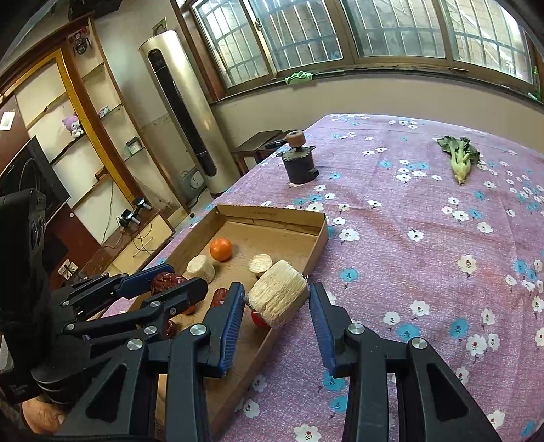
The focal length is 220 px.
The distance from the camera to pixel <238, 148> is 161.1 centimeters.
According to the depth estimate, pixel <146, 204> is 169.2 centimeters from the camera.
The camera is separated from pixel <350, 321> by 8.3 centimeters.
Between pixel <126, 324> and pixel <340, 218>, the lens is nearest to pixel <126, 324>.
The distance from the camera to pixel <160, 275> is 16.4 centimeters.
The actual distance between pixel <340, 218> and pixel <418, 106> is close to 110.7 centimeters.
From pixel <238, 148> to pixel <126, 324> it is 164.8 centimeters.
